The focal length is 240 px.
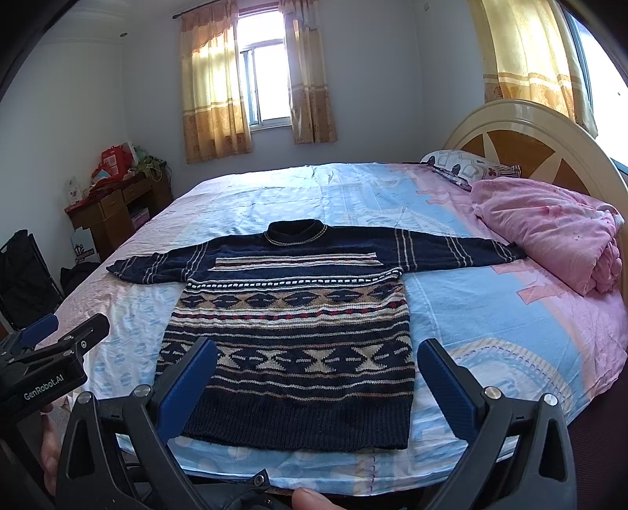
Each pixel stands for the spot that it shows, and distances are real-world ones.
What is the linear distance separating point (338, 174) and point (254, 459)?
4.239 ft

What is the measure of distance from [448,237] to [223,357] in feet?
2.077

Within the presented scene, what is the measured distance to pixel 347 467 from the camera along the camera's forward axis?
0.216 metres

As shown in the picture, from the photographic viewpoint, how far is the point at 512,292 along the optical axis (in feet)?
1.262

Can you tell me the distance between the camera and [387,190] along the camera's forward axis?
3.141 feet

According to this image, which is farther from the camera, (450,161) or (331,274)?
(450,161)

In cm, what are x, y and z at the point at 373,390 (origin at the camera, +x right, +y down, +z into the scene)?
(8.0, 16.2, 29.4)

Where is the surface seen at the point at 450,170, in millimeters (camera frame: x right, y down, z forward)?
(724, -538, 1069)

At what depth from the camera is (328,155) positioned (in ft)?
7.196

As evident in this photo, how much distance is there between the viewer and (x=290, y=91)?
177.4 cm

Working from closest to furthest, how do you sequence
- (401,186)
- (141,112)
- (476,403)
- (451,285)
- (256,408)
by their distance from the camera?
(476,403), (256,408), (451,285), (401,186), (141,112)

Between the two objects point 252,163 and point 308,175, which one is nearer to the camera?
point 308,175

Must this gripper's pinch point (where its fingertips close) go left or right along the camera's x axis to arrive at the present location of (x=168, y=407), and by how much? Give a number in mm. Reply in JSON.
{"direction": "left", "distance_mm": 51}

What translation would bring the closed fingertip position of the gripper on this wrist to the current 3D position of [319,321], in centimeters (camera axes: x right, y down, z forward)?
(0.7, 5.0, 27.9)

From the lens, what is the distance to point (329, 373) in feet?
1.088

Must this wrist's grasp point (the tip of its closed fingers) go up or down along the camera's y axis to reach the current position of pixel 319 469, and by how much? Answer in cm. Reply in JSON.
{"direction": "down", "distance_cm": 20.1}

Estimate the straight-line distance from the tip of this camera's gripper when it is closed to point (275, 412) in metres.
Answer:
0.230

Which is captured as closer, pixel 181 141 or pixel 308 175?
pixel 308 175

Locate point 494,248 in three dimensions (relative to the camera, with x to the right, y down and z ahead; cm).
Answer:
(50.0, -6.5, 53.7)

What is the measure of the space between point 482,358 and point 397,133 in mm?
2395

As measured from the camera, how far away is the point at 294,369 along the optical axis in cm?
34.2

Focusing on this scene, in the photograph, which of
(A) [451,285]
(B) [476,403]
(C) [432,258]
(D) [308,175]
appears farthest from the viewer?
(D) [308,175]

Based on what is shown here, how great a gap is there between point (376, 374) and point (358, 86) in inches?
97.07

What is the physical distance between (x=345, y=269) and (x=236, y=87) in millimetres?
2316

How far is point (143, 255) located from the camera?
2.222 feet

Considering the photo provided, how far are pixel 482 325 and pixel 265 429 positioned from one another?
386 mm

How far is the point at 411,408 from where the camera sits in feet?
0.872
